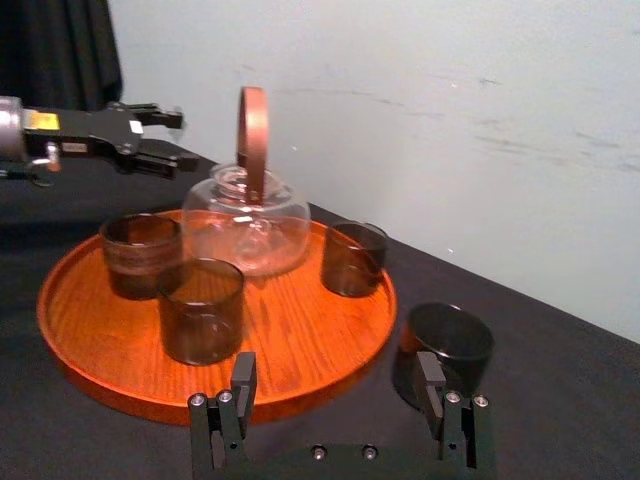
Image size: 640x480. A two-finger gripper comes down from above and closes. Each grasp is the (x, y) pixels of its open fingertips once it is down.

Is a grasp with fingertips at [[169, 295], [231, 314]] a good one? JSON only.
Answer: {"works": false, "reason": "too_narrow"}

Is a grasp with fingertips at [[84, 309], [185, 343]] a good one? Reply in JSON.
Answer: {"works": false, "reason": "finger_hits_object"}

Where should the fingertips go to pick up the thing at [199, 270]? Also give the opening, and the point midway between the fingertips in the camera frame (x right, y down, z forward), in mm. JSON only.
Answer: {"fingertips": [[144, 313], [256, 305]], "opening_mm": 88, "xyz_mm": [-97, 51, 320]}

